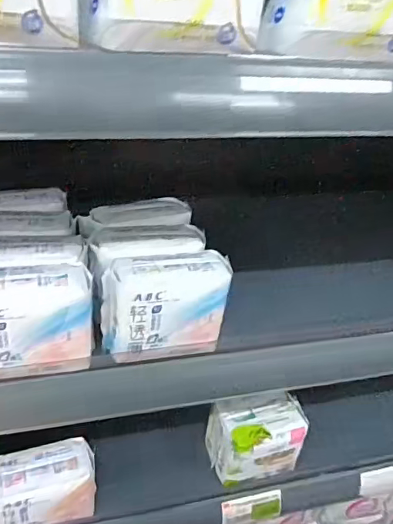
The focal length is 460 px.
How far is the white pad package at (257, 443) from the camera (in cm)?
58.6
